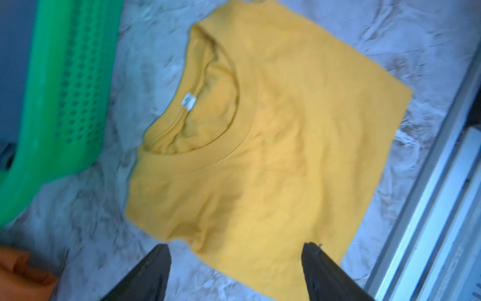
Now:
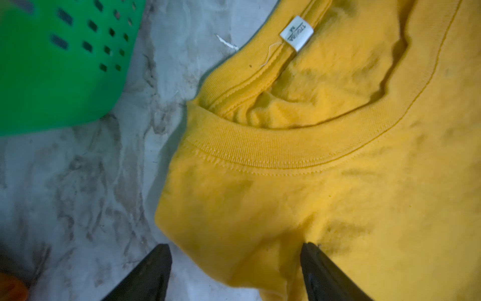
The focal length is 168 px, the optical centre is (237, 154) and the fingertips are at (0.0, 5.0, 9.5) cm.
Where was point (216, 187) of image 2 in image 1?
[154, 189]
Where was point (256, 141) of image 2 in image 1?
[172, 161]
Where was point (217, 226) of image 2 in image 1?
[157, 210]
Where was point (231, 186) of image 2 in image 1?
[161, 187]
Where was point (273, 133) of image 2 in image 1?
[180, 155]
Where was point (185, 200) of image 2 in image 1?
[138, 200]
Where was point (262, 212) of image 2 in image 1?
[179, 198]
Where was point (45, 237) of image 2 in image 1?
[65, 243]
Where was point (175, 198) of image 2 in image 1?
[133, 200]
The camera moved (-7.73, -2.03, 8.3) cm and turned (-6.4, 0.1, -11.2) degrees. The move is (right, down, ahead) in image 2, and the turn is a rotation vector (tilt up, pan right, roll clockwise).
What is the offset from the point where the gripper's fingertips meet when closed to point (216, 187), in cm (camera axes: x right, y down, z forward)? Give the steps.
Match in image 1: (154, 189)
Lens distortion: small
Corrected for the turn = (154, 189) rotated by (6.4, -0.1, 11.2) degrees = (151, 153)
Shift in x = 151 - 216 = -65 px
Pixels from centre = 151 - 237 = -86 px
Depth = (focal length * move right - pixels from centre * move ahead) / shift = (168 * (-7.73) - (-86) * 8.3) / (-65) = (-1298.64 - (-713.8)) / (-65) = -584.84 / (-65) = 9.0 cm
Right of the camera = (x - centre x) * depth / focal length = (216 - 237) * 9.0 / 168 = -1.1 cm
Down from the camera = (y - centre y) * depth / focal length = (187 - 154) * 9.0 / 168 = 1.8 cm
Offset = (right, down, depth) - fingertips = (-1.1, 1.8, 9.0) - (0.0, 5.0, 9.5) = (-1.1, -3.2, -0.5) cm
Would the fingertips close on that exact spot? no
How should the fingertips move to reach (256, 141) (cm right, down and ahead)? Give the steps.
Match in image 1: (172, 161)
Lens distortion: small
Corrected for the turn = (172, 161) rotated by (6.4, -0.1, 11.2) degrees = (173, 129)
Shift in x = 173 - 256 = -83 px
Pixels from centre = 173 - 237 = -64 px
Depth = (focal length * move right - pixels from centre * move ahead) / shift = (168 * (-7.73) - (-64) * 8.3) / (-83) = (-1298.64 - (-531.2)) / (-83) = -767.44 / (-83) = 9.2 cm
Right of the camera = (x - centre x) * depth / focal length = (256 - 237) * 9.2 / 168 = 1.0 cm
Down from the camera = (y - centre y) * depth / focal length = (141 - 154) * 9.2 / 168 = -0.7 cm
Offset = (right, down, depth) - fingertips = (1.0, -0.7, 9.2) - (0.0, 5.0, 9.5) = (1.0, -5.7, -0.3) cm
Would the fingertips close on that exact spot? no
